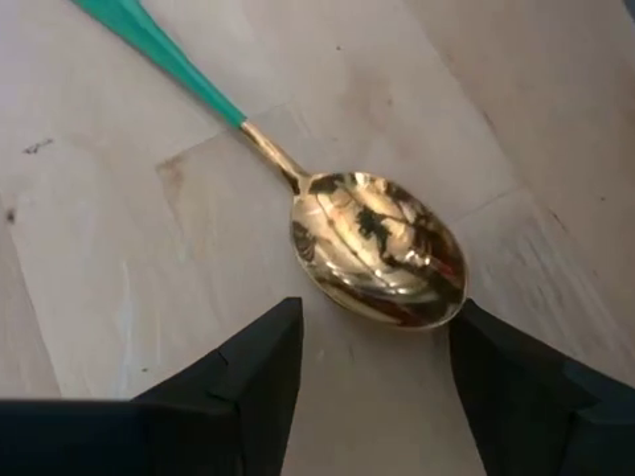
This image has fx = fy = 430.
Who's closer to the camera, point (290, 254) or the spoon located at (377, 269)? The spoon located at (377, 269)
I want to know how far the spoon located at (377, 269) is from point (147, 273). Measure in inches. 2.6 inches
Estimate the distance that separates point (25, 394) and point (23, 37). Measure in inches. 4.5 inches
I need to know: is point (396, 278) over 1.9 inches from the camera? Yes
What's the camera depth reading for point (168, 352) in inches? 4.5 inches
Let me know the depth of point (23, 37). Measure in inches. 5.7 inches
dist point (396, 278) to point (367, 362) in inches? 1.0 inches
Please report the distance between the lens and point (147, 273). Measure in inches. 4.7 inches
